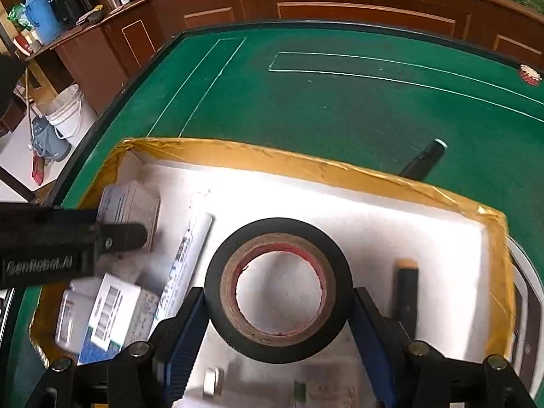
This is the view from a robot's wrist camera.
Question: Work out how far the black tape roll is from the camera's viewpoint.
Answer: Its depth is about 11.9 cm.

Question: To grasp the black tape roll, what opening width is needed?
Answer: Around 6.0 cm across.

